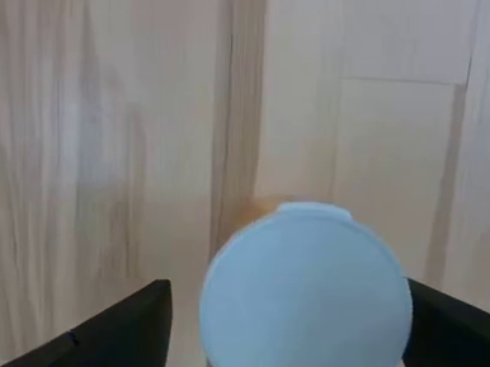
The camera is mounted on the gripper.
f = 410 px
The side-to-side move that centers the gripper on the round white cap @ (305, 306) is 3 millimetres to the right.
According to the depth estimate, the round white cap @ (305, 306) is 87 millimetres from the camera.
